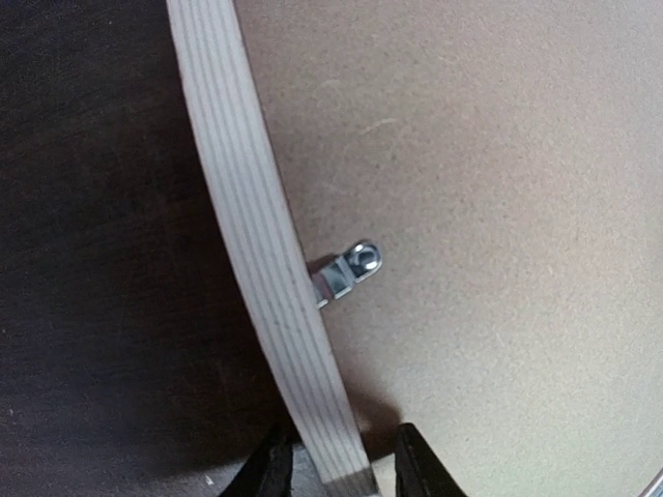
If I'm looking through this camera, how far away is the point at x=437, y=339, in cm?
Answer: About 10.2 cm
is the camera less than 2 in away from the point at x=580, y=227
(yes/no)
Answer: No
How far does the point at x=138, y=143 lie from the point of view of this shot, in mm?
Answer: About 75 mm
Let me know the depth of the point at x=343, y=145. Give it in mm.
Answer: About 89 mm
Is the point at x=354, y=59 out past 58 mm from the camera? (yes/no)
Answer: Yes
